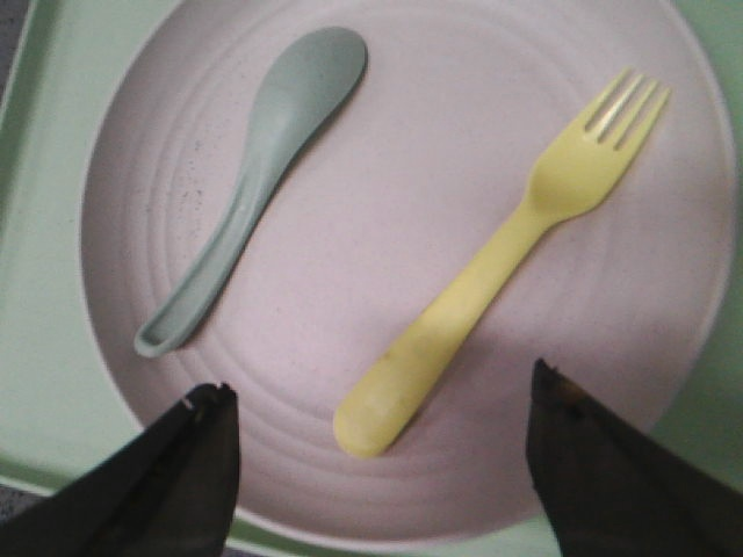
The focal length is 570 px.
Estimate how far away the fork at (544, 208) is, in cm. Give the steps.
Actual size ~ 16.3 cm
Edges: (341, 446), (655, 80)
Size in the image = sqrt((655 - 341)**2 + (446 - 80)**2) = 482 px
Depth = focal length * actual size / size in the image = 570 * 16.3 / 482 = 19.3 cm
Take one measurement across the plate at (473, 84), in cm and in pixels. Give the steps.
Actual size ~ 21.6 cm
Edges: (84, 275), (727, 275)
Size in the image = 727 - 84 = 643 px
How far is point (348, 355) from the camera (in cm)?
21.5
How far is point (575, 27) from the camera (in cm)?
20.7
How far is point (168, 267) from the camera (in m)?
0.23
